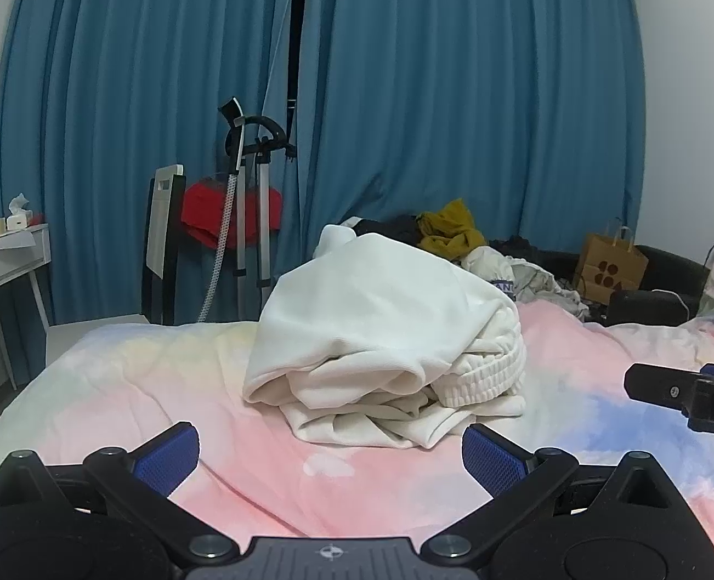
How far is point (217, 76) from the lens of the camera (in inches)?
56.91

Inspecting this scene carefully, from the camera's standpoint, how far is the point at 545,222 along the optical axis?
1.728 meters

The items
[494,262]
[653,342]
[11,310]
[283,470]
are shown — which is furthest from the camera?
[11,310]

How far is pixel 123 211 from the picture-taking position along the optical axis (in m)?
1.522

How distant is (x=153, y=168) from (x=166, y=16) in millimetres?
698

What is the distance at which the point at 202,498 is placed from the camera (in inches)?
12.12

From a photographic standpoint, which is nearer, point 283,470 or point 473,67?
point 283,470

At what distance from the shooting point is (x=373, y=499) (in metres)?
0.336

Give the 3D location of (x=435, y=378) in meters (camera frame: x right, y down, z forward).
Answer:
(0.075, 0.083, 0.380)

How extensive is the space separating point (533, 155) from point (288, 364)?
166.5 cm

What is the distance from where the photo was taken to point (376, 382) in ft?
1.250

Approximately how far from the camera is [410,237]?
54.92 inches

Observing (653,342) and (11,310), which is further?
(11,310)

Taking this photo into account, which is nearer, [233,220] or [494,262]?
[494,262]

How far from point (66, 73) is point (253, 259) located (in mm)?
1279

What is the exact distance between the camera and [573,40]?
5.027 feet

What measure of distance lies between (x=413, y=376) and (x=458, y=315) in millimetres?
86

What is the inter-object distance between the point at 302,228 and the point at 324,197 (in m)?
0.155

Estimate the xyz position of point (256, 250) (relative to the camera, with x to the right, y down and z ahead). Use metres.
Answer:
(-0.388, -0.158, 1.574)

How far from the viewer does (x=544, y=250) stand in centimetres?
175.0

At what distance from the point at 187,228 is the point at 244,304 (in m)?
0.381

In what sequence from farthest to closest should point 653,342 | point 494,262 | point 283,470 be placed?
1. point 494,262
2. point 653,342
3. point 283,470

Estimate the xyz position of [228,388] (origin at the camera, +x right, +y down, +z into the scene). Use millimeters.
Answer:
(-157, 120, 475)
